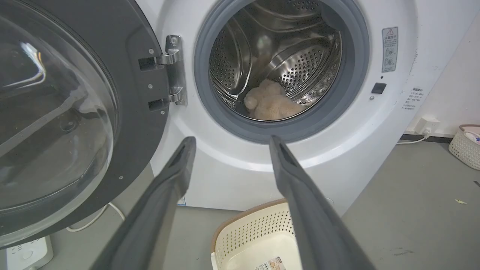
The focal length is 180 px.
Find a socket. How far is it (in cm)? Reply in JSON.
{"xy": [427, 125], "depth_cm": 95.4}
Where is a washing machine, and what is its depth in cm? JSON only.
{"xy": [130, 74], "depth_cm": 28.6}
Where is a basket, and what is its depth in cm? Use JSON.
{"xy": [254, 241], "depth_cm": 55.3}
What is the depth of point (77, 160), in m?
0.29
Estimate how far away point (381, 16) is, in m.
0.29
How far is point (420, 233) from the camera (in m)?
0.60
